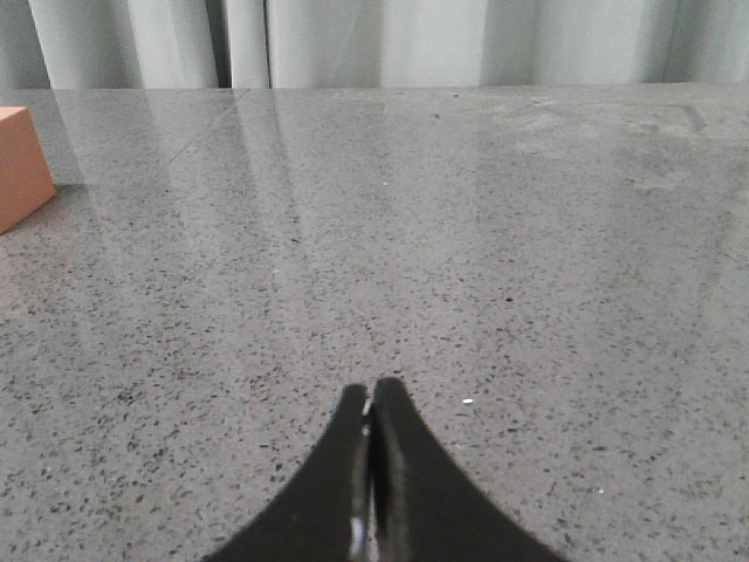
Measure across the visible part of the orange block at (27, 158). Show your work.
Actual size ≈ 6.5 cm
Edges: (27, 109), (27, 214)
Size in pixels = 214 − 109 = 105 px
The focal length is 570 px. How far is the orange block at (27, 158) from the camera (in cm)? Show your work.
Depth = focal length × actual size ÷ size in pixels = 570 × 6.5 ÷ 105 = 35.3 cm
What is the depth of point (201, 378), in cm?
23.0
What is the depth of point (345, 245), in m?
0.323
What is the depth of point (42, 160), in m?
0.378
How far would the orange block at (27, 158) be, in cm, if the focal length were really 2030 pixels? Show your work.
Depth = focal length × actual size ÷ size in pixels = 2030 × 6.5 ÷ 105 = 125.7 cm
